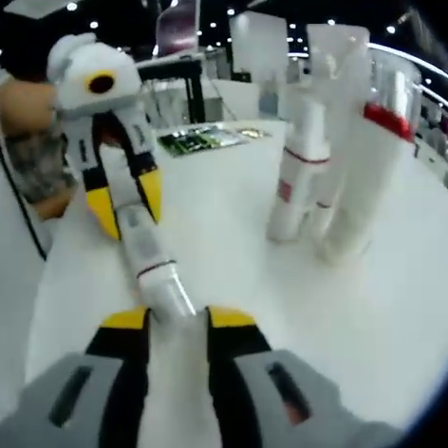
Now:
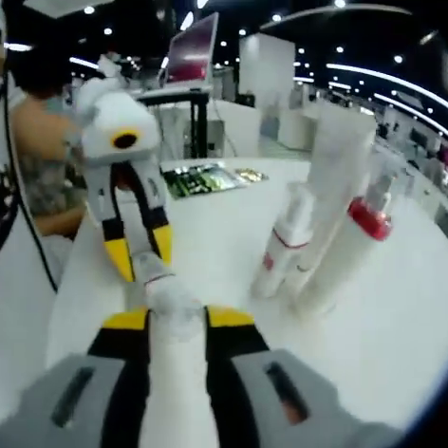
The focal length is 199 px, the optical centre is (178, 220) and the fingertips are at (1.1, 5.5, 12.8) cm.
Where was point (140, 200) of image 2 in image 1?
[127, 151]
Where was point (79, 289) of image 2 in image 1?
[68, 256]
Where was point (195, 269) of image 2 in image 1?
[197, 220]
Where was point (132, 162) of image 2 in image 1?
[115, 111]
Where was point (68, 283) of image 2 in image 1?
[58, 250]
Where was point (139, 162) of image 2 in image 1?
[122, 110]
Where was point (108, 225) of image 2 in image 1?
[89, 175]
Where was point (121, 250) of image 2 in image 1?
[103, 200]
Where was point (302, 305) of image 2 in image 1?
[331, 248]
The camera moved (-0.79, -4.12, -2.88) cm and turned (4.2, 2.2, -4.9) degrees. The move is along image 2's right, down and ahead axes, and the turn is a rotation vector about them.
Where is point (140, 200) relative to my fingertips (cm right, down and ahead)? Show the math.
Match in image 1: (127, 151)
Lens distortion: too large to triangulate
Depth: about 22.4 cm
Right of the camera = (x - centre x) * depth / focal length = (140 - 178) * 22.4 / 199 = -4.3 cm
Down from the camera = (y - centre y) * depth / focal length = (200 - 220) * 22.4 / 199 = -2.3 cm
Offset = (right, down, depth) - fingertips = (-4.3, -2.3, 22.4) - (1.1, 5.5, 12.8) = (-5.4, -7.8, 9.6) cm
If I closed now, would that point be between the fingertips? no
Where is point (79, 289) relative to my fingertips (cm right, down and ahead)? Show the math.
Match in image 1: (68, 256)
Lens distortion: too large to triangulate
Depth: about 19.9 cm
Right of the camera: about -11.5 cm
Down from the camera: about 8.0 cm
Offset = (right, down, depth) - fingertips = (-11.5, 8.0, 19.9) - (1.1, 5.5, 12.8) = (-12.6, 2.5, 7.1) cm
If I closed now, would that point be between the fingertips? no
